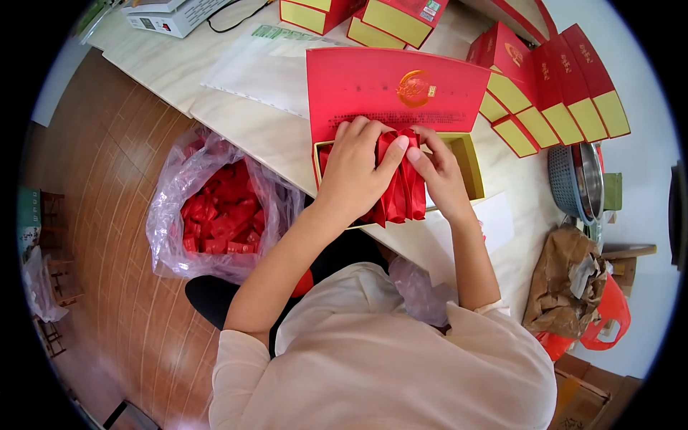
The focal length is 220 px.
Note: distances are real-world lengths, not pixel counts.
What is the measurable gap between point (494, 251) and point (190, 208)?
37.24 inches

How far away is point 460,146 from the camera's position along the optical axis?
35.4 cm

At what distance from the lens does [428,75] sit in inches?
9.00

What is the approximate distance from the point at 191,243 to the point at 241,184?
0.946 feet

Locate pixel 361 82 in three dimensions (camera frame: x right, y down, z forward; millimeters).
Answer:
(12, -155, 222)

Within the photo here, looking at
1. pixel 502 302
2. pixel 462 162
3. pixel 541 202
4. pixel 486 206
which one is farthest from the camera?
pixel 541 202

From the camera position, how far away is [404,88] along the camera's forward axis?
0.235m

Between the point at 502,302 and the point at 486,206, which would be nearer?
the point at 502,302

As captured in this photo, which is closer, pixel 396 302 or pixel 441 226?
pixel 441 226

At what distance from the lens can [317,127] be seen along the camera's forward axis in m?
0.256

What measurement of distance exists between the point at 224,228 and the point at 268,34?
61.9 cm

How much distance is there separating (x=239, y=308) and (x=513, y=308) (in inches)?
23.43

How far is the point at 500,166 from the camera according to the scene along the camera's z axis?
41.0 cm

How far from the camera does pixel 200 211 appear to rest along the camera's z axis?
25.71 inches

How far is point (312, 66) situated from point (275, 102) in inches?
6.22

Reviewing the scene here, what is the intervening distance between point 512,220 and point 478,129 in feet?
0.735

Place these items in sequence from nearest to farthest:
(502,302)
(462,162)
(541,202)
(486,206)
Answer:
(502,302) < (462,162) < (486,206) < (541,202)

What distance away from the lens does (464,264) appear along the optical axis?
0.287 metres

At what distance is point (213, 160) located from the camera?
49.3 centimetres

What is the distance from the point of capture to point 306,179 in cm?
33.8

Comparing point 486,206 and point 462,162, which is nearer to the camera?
point 462,162

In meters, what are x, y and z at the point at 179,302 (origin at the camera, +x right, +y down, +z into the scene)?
(-0.912, 0.457, 0.839)

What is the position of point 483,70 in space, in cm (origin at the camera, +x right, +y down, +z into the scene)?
(19.9, -21.9, 23.4)
